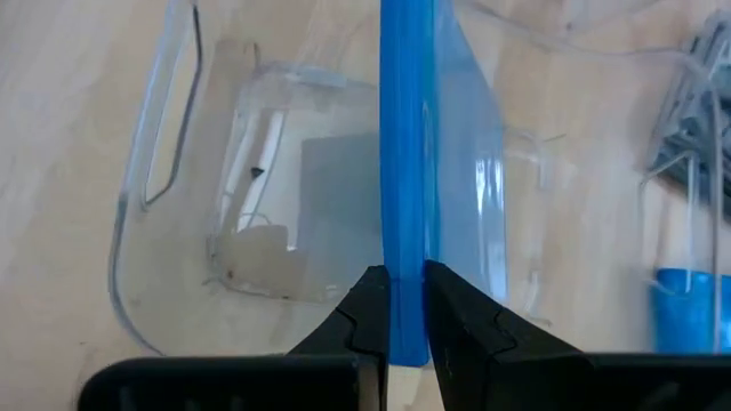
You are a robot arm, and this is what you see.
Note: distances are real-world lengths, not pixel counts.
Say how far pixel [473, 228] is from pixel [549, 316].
9.0 cm
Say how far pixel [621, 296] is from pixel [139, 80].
37.0 cm
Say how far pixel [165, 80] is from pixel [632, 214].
35.6 cm
